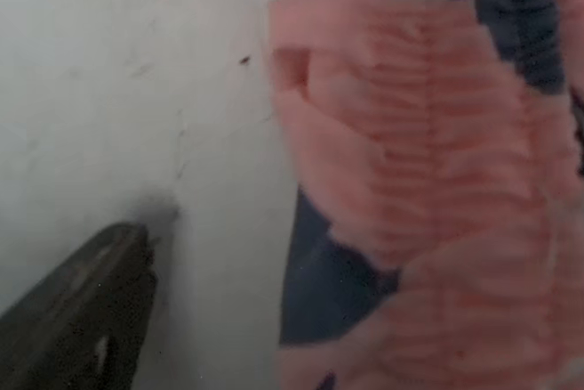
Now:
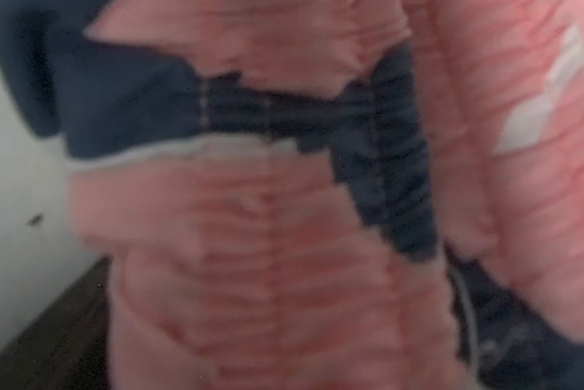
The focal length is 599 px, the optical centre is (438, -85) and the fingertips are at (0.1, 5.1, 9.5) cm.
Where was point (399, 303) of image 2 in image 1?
[531, 123]
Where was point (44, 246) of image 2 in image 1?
[250, 80]
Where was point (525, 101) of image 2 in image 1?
out of view
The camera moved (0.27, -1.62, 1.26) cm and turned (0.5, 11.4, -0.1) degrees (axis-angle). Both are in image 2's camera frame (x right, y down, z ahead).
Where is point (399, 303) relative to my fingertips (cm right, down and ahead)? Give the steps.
Match in image 1: (531, 123)
Lens distortion: small
Without the rotation = (531, 123) rotated by (-0.5, -11.4, 0.1) degrees = (411, 127)
Disparity in y = 127 − 303 = -176 px
Pixels from centre = 127 − (-85) = 212 px
Depth = (focal length × move down − pixels from centre × move ahead) ÷ disparity = (599 × (-1.62) − 212 × 1.26) ÷ (-176) = (-970.38 − 267.12) ÷ (-176) = -1237.5 ÷ (-176) = 7.0 cm
Right of the camera ≈ -0.5 cm
Down from the camera ≈ 4.2 cm
From the fingertips = (right, down, depth) − fingertips = (-0.5, 4.2, 7.0) − (0.1, 5.1, 9.5) = (-0.6, -0.9, -2.5) cm
Would closing now pinch that exact spot? no
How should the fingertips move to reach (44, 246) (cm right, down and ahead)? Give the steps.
Match in image 1: (250, 80)
Lens distortion: small
Without the rotation = (250, 80) rotated by (-0.5, -11.4, 0.1) degrees = (107, 100)
Disparity in y = 100 − 246 = -146 px
Pixels from centre = 100 − (-85) = 185 px
Depth = (focal length × move down − pixels from centre × move ahead) ÷ disparity = (599 × (-1.62) − 185 × 1.26) ÷ (-146) = (-970.38 − 233.1) ÷ (-146) = -1203.48 ÷ (-146) = 8.2 cm
Right of the camera ≈ -5.4 cm
Down from the camera ≈ 4.2 cm
From the fingertips = (right, down, depth) − fingertips = (-5.4, 4.2, 8.2) − (0.1, 5.1, 9.5) = (-5.5, -0.9, -1.3) cm
Would closing now pinch that exact spot? no
